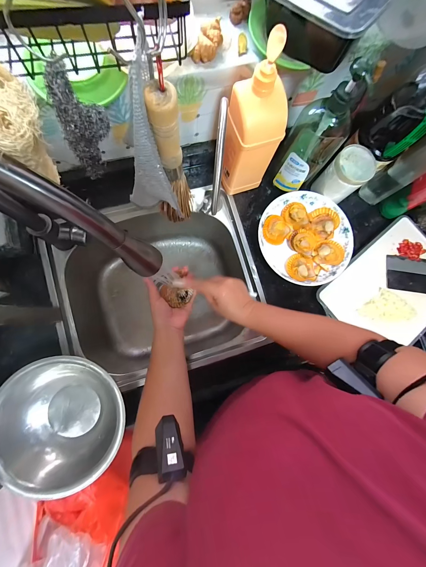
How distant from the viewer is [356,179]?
48.3 cm

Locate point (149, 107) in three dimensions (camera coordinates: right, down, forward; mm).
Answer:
(-54, -152, 198)

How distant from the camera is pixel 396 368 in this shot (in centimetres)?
29.2

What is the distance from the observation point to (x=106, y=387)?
1.452 ft

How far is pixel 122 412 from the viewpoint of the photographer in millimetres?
422

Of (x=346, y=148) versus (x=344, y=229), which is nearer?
(x=346, y=148)

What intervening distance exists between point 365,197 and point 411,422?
1.848ft

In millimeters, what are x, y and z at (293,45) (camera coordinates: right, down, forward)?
(130, -388, 375)

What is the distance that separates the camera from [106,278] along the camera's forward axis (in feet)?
2.28

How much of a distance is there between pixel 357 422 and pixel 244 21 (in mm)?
605

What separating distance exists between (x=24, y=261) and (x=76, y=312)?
157 mm

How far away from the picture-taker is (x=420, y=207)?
577mm

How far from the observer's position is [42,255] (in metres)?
0.51

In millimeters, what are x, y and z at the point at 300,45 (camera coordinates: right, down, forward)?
(141, -384, 371)

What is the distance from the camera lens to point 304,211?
548 millimetres

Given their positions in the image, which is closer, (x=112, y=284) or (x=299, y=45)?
(x=299, y=45)

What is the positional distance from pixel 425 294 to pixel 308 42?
56.9 cm

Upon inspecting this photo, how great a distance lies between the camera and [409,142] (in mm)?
440

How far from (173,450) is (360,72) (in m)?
0.56

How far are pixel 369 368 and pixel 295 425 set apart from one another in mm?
157

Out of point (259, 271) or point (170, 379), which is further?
point (259, 271)

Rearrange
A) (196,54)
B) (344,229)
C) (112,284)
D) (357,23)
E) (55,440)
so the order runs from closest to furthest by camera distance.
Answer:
(357,23)
(196,54)
(55,440)
(344,229)
(112,284)

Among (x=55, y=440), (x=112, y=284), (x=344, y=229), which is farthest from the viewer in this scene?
(x=112, y=284)
